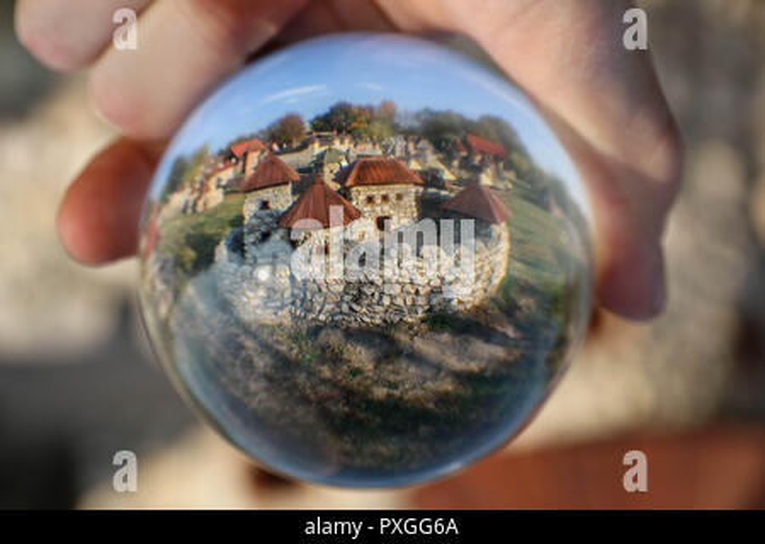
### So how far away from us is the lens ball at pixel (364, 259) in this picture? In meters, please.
0.169

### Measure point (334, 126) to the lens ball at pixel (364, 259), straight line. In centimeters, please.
2.4

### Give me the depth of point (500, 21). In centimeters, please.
22.6

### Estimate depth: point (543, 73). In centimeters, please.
22.2

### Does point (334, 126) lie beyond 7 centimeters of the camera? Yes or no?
yes

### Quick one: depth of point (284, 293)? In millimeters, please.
172

